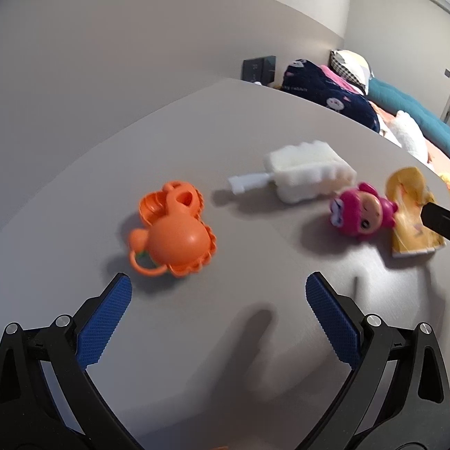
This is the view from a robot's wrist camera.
I'm curious how wide the orange toy at (179, 242) is. Use cm. Number only. 4.7
Depth of the pink doll from the viewer? Use cm. Number only. 13.1
